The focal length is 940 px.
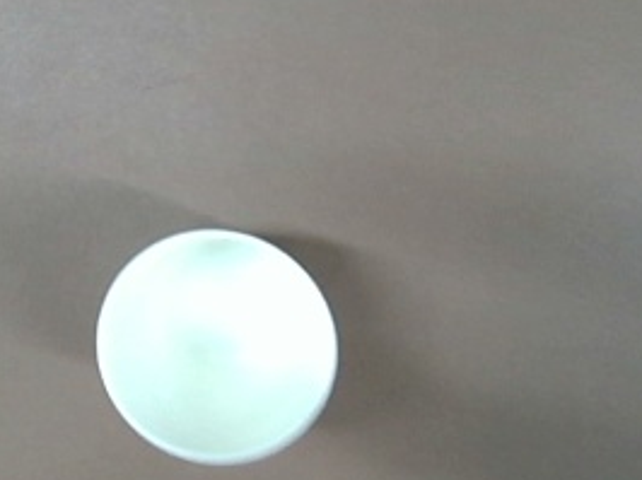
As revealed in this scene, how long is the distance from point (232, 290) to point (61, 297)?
0.358ft

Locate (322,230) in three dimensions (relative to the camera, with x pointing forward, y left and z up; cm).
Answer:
(38.0, 0.0, 0.4)

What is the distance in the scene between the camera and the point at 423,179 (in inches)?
14.92

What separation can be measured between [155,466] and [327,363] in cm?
12.5

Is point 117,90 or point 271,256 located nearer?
point 271,256

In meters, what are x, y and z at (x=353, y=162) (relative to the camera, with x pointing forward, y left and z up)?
(0.378, -0.012, 0.031)

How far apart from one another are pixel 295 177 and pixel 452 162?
0.062 metres

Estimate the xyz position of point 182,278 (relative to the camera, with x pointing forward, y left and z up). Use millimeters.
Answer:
(305, 46, -12)

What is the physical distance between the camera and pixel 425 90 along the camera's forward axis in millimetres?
375

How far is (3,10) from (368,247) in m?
0.176

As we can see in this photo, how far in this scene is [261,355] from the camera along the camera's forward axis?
309 mm

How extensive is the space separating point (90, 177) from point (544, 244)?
0.605 ft

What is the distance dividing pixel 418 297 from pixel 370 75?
91mm

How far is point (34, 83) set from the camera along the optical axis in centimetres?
37.1

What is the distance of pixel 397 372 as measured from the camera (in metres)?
0.388

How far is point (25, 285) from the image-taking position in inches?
14.97

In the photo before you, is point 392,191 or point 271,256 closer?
point 271,256

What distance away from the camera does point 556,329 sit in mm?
387

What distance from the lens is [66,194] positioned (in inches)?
14.82

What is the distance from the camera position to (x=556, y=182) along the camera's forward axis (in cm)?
38.0

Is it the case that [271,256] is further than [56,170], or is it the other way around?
[56,170]
